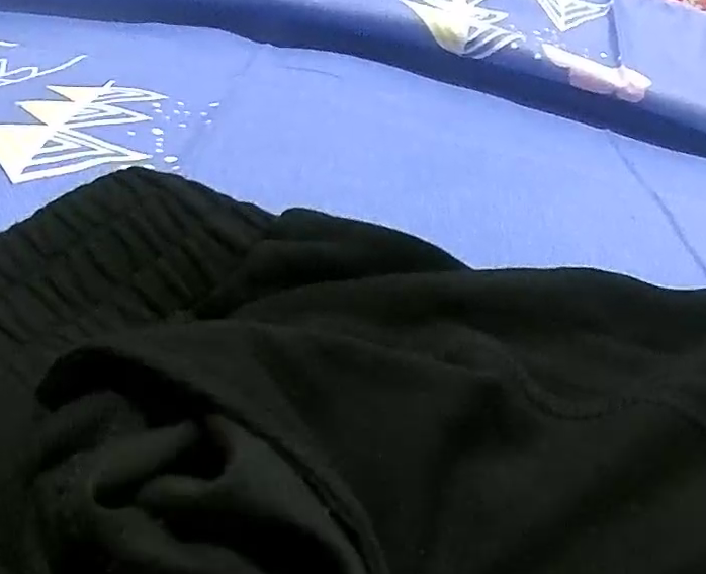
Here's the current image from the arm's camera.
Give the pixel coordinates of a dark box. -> I can't tell, because I don't see any dark box.
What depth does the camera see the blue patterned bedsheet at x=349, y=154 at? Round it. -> 0.37 m
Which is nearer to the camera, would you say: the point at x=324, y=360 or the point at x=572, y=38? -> The point at x=324, y=360
